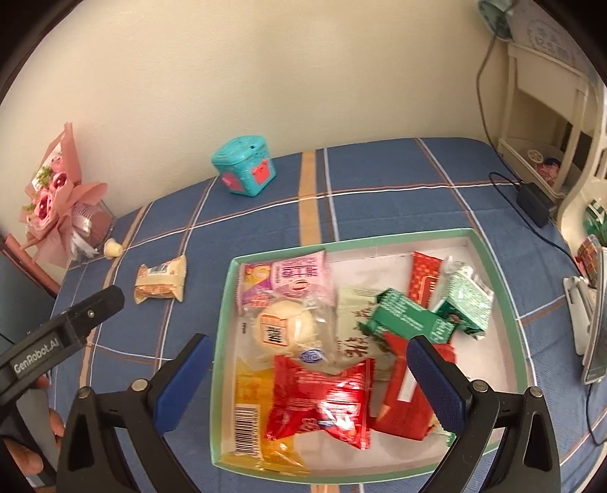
At what distance from the camera does the surface at (417, 99) appear?
(A) 1.39 meters
(B) 0.69 meters
(C) 0.35 meters
(D) 0.17 meters

C

At what distance from the camera does the surface at (121, 288) appear?
(A) 0.48 meters
(B) 0.33 meters

B

At what distance from the camera does the surface at (232, 273) appear?
(A) 0.99 meters
(B) 0.26 meters
(C) 1.94 meters
(D) 0.50 meters

B

At what distance from the camera does the surface at (246, 175) appear?
(A) 0.34 meters
(B) 0.68 meters

A

At what distance from the camera does the surface at (318, 233) appear?
(A) 0.29 meters
(B) 0.57 meters

A

